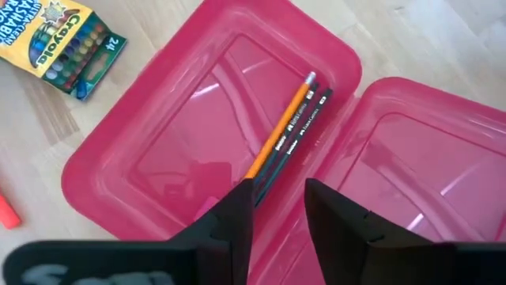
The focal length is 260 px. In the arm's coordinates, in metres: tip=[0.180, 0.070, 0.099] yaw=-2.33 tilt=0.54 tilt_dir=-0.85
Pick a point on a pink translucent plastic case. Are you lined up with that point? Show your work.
Pink translucent plastic case: pixel (158, 142)
Spot straight below the gripper: (260, 187)
Error right in the picture ≈ -0.088 m
Error up in the picture ≈ 0.038 m
Picture right, in the arm's axes = (cos(yaw), sin(yaw)) = (cos(-2.33), sin(-2.33)) = (-0.688, -0.725)
Picture up, in the arm's axes = (-sin(yaw), cos(yaw)) = (0.725, -0.688)
Move = error right × picture right + error up × picture up = -0.088 × (-0.688, -0.725) + 0.038 × (0.725, -0.688) = (0.088, 0.038) m
Goal = tip + move = (0.180, 0.070) + (0.088, 0.038) = (0.268, 0.108) m
Distance to move = √(0.088² + 0.038²) = 0.096 m
Lined up (within 0.02 m)? 0.096 ≥ 0.02, so no
